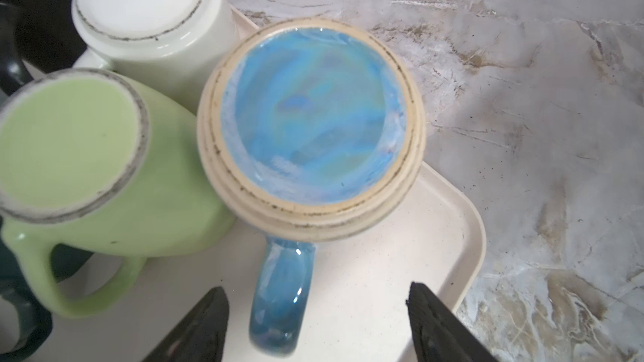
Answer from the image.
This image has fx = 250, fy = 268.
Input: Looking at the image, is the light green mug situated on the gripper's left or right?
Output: left
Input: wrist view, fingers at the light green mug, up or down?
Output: up
